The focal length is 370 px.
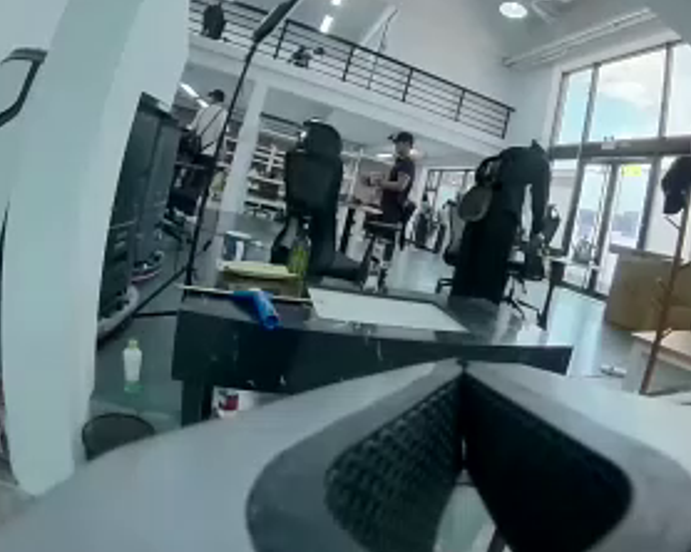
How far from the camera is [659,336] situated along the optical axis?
1.288 meters

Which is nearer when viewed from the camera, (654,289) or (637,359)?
(637,359)

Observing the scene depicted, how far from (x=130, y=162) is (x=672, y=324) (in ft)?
15.682

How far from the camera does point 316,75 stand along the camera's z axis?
590.1 centimetres

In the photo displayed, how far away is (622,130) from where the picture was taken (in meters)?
4.604

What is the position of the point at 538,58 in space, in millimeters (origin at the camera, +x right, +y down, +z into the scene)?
(3545, -4104, 5668)

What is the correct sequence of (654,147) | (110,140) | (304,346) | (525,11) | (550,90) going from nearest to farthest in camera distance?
(304,346) → (110,140) → (654,147) → (525,11) → (550,90)

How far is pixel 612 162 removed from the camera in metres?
4.852

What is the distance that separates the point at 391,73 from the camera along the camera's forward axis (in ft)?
20.985

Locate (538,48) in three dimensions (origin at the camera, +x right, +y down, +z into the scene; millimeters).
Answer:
(3454, -4199, 5470)

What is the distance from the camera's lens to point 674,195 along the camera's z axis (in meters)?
1.173

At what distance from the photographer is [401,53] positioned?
246.76 inches

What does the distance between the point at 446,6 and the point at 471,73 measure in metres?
1.468

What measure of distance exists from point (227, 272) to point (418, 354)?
54.8 cm

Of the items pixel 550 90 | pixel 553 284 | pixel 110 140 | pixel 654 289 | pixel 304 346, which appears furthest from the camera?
pixel 550 90

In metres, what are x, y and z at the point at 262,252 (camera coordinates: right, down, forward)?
(-0.909, -0.242, 4.271)

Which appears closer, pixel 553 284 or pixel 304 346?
pixel 304 346

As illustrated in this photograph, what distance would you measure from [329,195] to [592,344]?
2915mm

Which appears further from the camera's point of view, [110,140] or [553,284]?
[553,284]

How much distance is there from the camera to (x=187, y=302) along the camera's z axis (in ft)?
2.617

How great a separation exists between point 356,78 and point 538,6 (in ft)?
12.162

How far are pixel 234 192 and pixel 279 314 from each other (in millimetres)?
6126

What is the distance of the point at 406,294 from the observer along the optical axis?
1333 mm
